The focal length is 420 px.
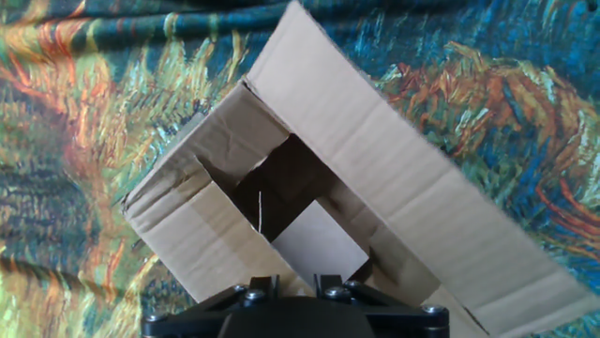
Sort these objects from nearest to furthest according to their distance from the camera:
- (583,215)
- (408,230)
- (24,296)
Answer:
(408,230) → (583,215) → (24,296)

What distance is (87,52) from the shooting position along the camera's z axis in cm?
40.4

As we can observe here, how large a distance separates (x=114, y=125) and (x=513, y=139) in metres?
0.365

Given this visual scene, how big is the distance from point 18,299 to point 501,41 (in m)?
0.504

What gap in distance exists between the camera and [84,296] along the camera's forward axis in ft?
1.278

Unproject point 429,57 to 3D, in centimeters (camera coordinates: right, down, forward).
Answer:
(11.7, -9.9, 39.1)

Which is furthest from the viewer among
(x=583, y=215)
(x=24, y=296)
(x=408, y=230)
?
(x=24, y=296)

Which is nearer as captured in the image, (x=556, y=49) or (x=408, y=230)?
(x=408, y=230)

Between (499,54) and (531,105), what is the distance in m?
0.054

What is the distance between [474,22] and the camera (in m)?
0.390

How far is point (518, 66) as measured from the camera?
1.267ft

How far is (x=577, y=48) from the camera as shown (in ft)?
1.257

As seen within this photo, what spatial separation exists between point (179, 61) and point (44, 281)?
23.9cm

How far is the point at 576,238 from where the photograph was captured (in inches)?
14.51

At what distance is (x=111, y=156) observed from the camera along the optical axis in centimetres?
39.9

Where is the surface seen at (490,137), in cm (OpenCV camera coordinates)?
(16.8, -2.5, 38.1)

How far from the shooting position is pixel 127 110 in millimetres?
402

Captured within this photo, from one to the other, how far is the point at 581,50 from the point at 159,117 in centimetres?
39.1

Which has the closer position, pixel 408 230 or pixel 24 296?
pixel 408 230

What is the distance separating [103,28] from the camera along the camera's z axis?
1.264ft

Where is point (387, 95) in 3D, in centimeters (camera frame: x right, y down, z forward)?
(7.8, -6.4, 39.1)

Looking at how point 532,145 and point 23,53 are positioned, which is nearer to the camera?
point 532,145

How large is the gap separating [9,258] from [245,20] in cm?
30.6
